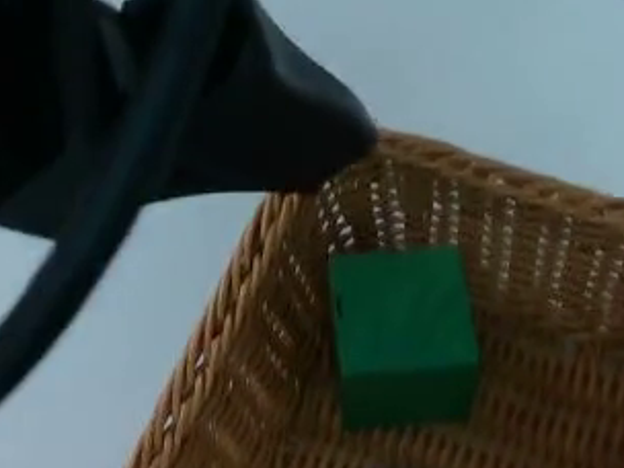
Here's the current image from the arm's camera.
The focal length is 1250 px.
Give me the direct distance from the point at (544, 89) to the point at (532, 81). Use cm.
About 0.7 centimetres.
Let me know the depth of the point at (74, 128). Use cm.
About 17.1 centimetres.
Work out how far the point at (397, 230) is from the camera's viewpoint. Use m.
About 0.501 metres.
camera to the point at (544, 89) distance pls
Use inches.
About 22.8 inches.
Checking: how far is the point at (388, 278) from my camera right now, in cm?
About 45.1 centimetres.
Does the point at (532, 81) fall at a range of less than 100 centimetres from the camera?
Yes.
